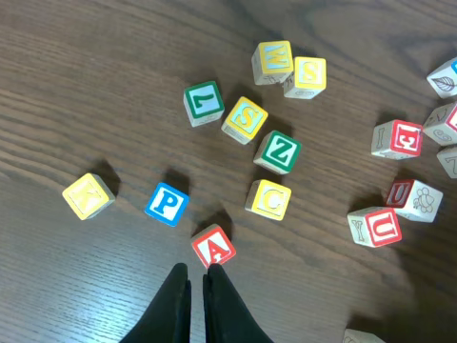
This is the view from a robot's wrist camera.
<question>How wide is the yellow cube located at (269, 195) where the fingers would close on it (m)?</question>
<answer>approximately 0.034 meters</answer>
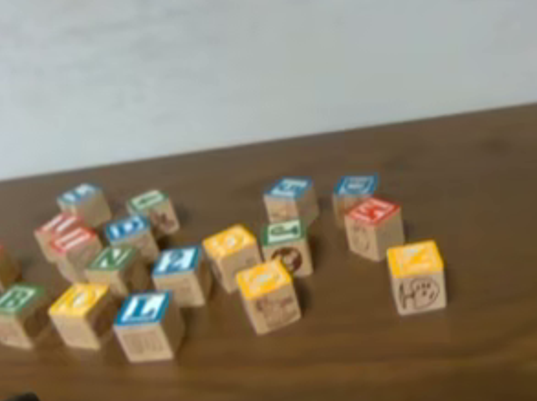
<question>How wide is the cube located at (151, 326) where the fingers would close on it (m)?</question>
<answer>approximately 0.040 meters</answer>
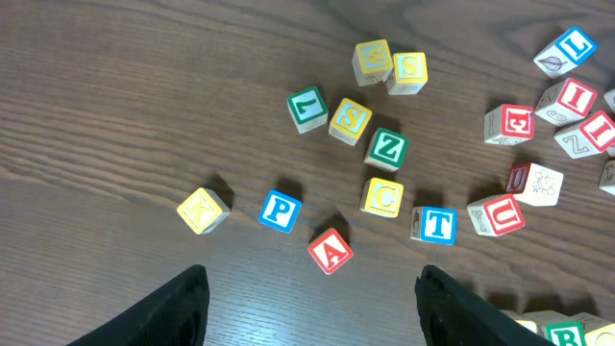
<question>How wide is the yellow block located at (372, 51) where the fingers would close on it (m)?</question>
<answer>approximately 0.028 meters</answer>
